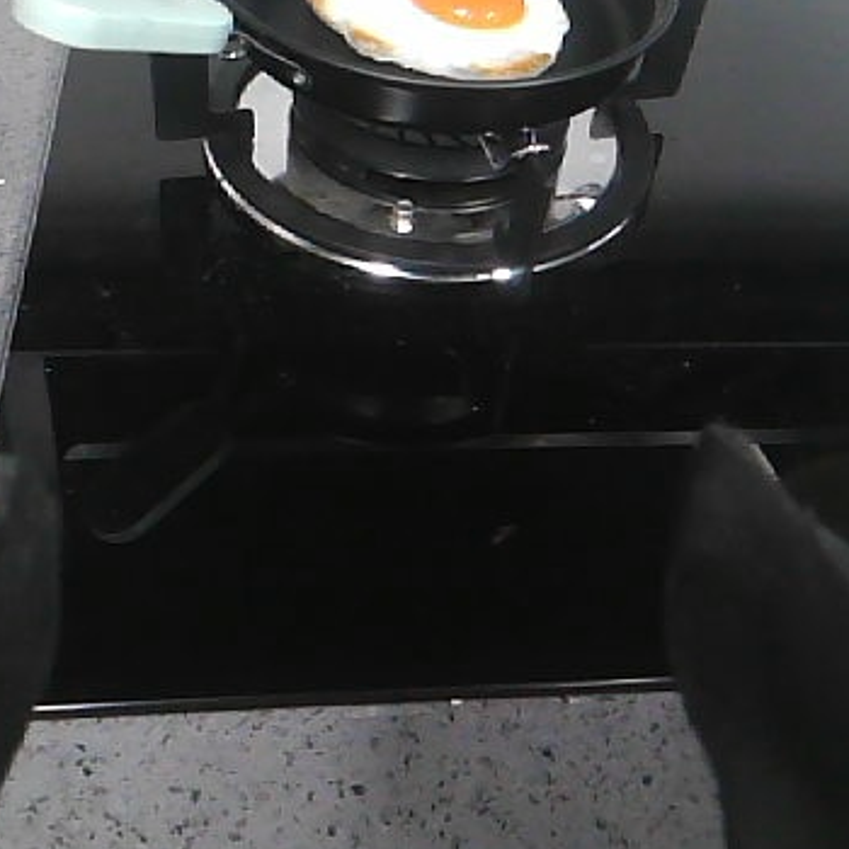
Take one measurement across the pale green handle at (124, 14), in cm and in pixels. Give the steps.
True size ≈ 6.2 cm
Opposite edges: (13, 4), (232, 25)
Apparent size = √((232 − 13)² + (25 − 4)²) = 220 px
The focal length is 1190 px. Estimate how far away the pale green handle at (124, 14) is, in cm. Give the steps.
Distance from the camera = focal length × true size ÷ apparent size = 1190 × 6.2 ÷ 220 = 33.5 cm
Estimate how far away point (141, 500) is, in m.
0.337
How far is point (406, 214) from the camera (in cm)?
42.5
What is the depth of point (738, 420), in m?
0.379
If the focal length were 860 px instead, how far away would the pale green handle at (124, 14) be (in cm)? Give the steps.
Distance from the camera = focal length × true size ÷ apparent size = 860 × 6.2 ÷ 220 = 24.2 cm
